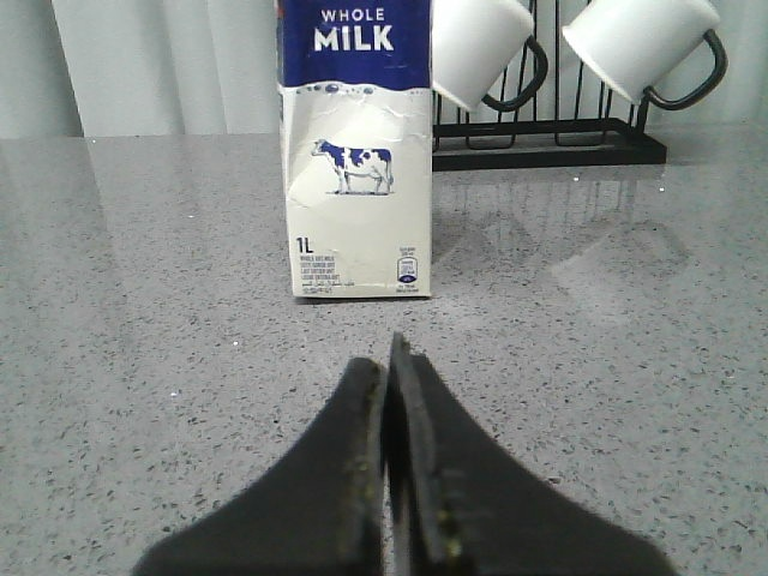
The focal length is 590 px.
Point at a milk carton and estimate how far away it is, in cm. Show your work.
Location: (353, 63)
Opposite edges: (282, 149), (431, 146)
Span in the image = sqrt((431 - 282)^2 + (149 - 146)^2) = 149 px
Physical span ≈ 7.1 cm
Distance = focal length * physical span / span in the image = 590 * 7.1 / 149 = 28.1 cm
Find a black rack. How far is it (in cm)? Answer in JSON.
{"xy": [526, 137], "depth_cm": 63.3}
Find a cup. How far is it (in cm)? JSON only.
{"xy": [630, 41], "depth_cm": 46.4}
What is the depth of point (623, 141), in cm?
59.2
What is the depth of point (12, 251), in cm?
40.6
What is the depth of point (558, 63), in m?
0.634
